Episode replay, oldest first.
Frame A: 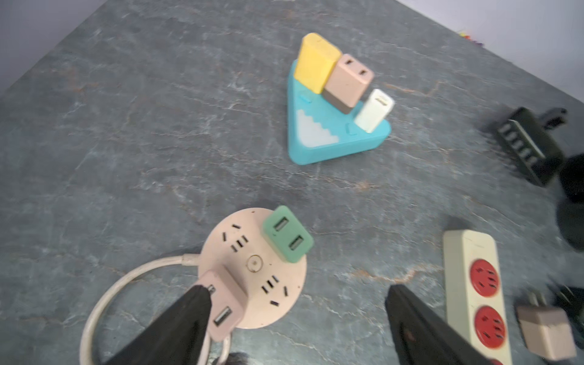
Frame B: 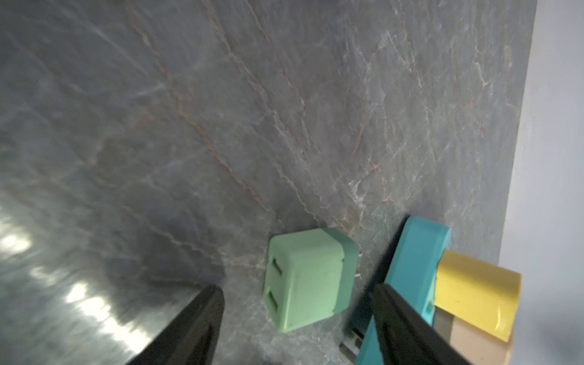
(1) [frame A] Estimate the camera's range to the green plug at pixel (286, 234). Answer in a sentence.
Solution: The image puts the green plug at pixel (286, 234) at a depth of 16.2 cm.
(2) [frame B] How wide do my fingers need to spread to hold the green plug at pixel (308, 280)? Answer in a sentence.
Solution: The real-world width of the green plug at pixel (308, 280) is close to 5.2 cm.
